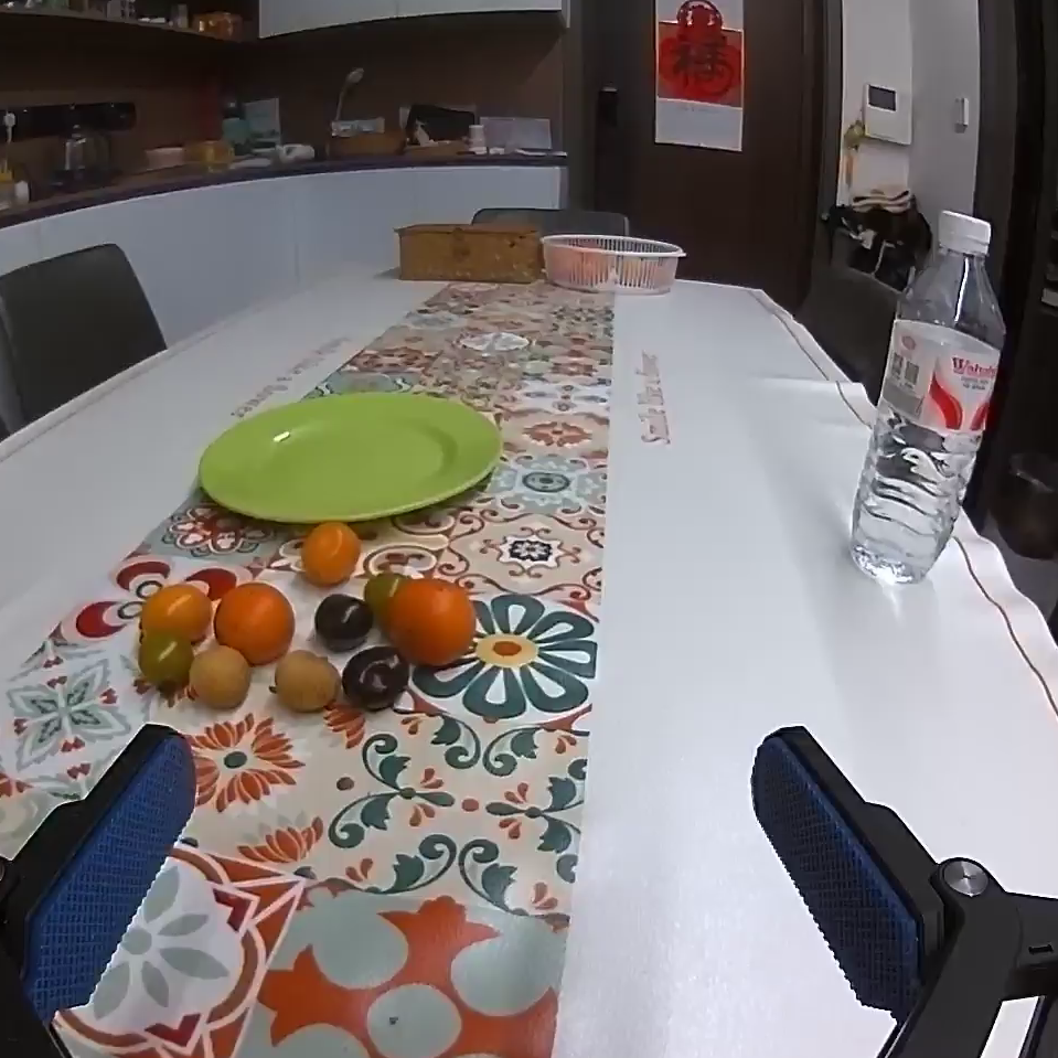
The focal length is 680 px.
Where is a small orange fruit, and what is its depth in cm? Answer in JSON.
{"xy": [253, 616], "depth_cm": 30.0}
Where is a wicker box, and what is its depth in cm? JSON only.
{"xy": [430, 253], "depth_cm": 117.9}
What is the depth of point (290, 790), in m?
0.25
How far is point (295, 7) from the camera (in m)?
1.71
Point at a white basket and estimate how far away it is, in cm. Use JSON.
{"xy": [577, 263], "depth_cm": 111.7}
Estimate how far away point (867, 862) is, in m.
0.07
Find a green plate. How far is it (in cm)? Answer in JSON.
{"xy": [332, 457], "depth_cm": 50.5}
